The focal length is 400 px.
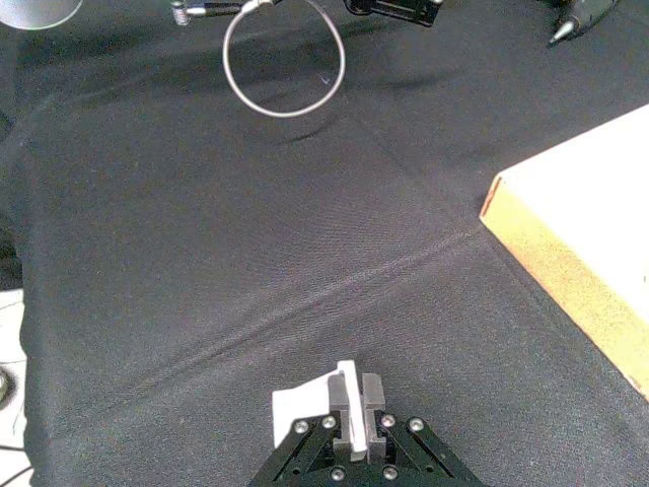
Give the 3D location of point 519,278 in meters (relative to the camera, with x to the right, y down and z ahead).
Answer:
(0.114, 0.020, 0.231)

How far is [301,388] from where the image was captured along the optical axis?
0.637 ft

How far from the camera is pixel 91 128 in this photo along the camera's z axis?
1.039 ft

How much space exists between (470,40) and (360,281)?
0.274m

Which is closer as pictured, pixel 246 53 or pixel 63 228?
pixel 63 228

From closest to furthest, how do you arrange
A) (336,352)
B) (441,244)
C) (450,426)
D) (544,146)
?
(450,426), (336,352), (441,244), (544,146)

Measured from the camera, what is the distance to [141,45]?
1.245 feet

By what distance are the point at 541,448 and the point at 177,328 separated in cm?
19.3

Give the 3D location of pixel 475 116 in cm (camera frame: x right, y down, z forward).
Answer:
(11.8, -10.0, 31.0)

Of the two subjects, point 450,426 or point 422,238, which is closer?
point 450,426

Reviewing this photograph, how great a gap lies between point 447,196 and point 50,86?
350 mm

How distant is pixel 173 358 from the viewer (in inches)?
8.39

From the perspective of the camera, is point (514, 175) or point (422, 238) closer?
point (514, 175)

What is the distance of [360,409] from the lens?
14.2 centimetres

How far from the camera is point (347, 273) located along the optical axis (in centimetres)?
23.8

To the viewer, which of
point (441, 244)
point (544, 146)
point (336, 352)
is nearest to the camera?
point (336, 352)

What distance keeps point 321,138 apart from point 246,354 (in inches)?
6.68

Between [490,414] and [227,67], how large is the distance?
252 millimetres

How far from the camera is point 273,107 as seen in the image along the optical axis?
1.061 feet

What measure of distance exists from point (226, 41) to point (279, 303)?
16.4 centimetres

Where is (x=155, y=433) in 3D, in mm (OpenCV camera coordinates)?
(-82, 92, 193)

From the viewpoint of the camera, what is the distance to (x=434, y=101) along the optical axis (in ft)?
1.052

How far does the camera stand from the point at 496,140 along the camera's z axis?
29.5 centimetres
